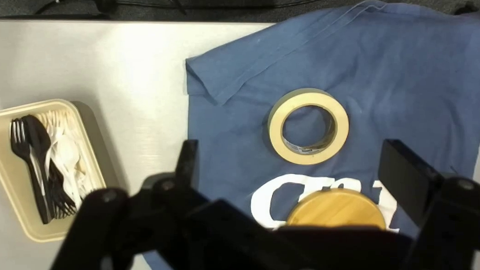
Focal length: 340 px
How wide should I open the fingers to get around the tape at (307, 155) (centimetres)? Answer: 11.2 centimeters
